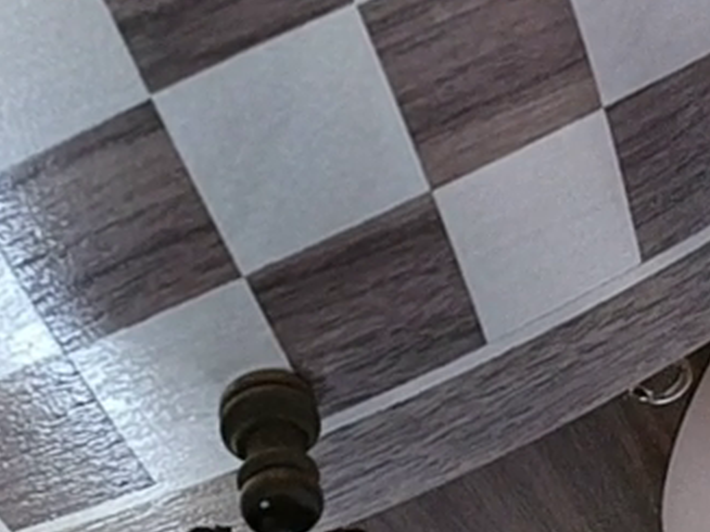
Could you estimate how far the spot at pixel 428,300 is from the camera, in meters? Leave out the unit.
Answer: 0.116
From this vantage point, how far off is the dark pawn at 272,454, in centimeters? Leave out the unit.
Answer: 10.1
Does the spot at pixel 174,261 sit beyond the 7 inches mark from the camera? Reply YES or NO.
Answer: NO.
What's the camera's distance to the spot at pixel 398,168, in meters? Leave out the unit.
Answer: 0.106
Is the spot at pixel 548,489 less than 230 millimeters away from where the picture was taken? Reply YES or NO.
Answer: YES.
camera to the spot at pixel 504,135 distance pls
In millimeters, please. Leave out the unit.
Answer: 107
